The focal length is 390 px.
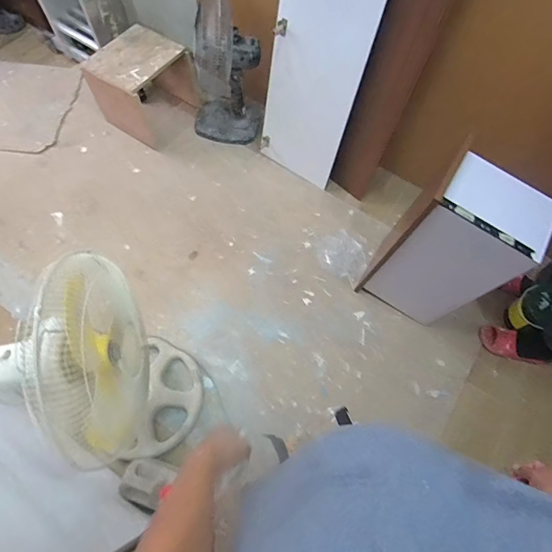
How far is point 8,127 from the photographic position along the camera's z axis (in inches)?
81.06

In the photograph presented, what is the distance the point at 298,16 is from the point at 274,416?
1449 mm

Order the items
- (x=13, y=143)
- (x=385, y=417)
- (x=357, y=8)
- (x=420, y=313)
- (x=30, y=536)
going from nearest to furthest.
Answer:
(x=30, y=536) → (x=357, y=8) → (x=385, y=417) → (x=420, y=313) → (x=13, y=143)

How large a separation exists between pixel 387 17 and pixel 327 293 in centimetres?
102.0

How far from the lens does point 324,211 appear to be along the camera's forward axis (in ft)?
6.022

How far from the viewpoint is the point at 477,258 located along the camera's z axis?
1.614 meters

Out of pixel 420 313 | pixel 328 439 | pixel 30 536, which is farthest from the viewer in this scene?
pixel 420 313

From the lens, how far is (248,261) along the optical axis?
1721mm

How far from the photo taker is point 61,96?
6.823ft

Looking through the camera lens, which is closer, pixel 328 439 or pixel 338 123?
pixel 328 439

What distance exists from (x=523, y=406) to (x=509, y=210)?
2.934 ft

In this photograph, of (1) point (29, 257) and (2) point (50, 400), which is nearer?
(2) point (50, 400)

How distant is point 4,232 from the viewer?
5.827 ft

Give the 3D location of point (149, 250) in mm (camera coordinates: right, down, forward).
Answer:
(-553, -114, 1756)

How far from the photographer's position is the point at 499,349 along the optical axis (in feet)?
5.212

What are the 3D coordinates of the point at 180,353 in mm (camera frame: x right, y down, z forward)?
(-364, 297, 1543)

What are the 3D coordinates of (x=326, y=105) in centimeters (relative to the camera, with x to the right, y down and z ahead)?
(20.7, -69.3, 158.5)

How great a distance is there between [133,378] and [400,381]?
42.15 inches

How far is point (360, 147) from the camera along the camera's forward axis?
1695 mm

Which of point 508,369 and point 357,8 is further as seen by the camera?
point 508,369

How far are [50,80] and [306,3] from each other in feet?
4.908

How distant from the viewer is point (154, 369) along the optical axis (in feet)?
4.878

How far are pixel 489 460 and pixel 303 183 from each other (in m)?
1.389
